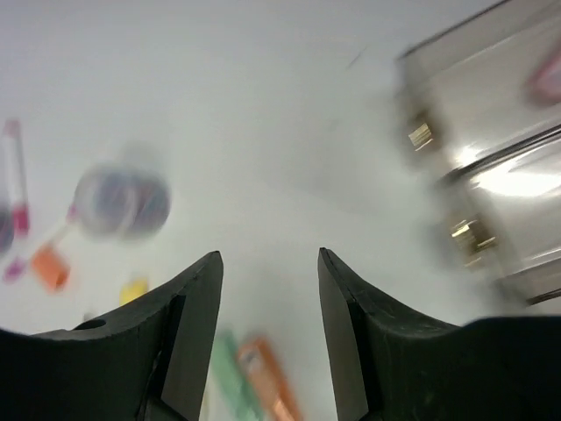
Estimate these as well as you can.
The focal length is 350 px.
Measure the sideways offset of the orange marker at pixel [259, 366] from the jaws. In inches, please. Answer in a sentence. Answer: The left-right offset of the orange marker at pixel [259, 366] with respect to the end effector is 0.5in left.
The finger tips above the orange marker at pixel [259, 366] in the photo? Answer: Yes.
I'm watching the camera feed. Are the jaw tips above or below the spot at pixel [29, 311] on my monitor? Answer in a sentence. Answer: In the picture, the jaw tips are above the spot at pixel [29, 311].
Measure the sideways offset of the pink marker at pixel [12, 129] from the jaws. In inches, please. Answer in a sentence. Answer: The left-right offset of the pink marker at pixel [12, 129] with respect to the end effector is 11.4in left.
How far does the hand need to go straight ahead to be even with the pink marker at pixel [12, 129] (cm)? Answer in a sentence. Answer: In the pointing direction, the distance still to close between the jaws and the pink marker at pixel [12, 129] is 23.3cm.
